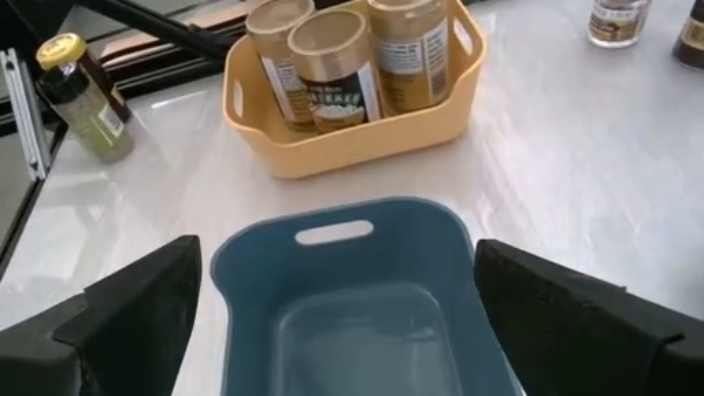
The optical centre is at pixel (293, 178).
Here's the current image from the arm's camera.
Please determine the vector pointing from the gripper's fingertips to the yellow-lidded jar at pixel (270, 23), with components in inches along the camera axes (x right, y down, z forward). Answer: (-1.3, -5.7, 10.0)
